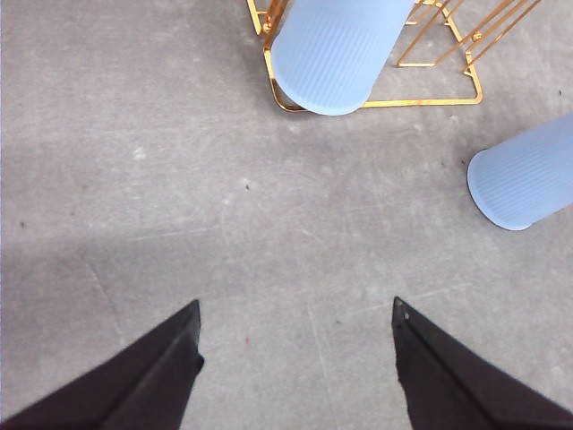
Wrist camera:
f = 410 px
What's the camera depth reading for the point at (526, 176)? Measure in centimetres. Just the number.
33.9
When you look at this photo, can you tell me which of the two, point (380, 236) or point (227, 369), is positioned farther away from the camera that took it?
point (380, 236)
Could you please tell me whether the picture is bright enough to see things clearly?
Yes, it's evenly and brightly lit.
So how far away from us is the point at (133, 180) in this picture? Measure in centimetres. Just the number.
28.6
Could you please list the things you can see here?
Two blue ribbed cups, a gold wire rack, a grey surface and two black gripper fingers.
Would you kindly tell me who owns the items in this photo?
I'm sorry, but I can't tell from the photo who owns them.
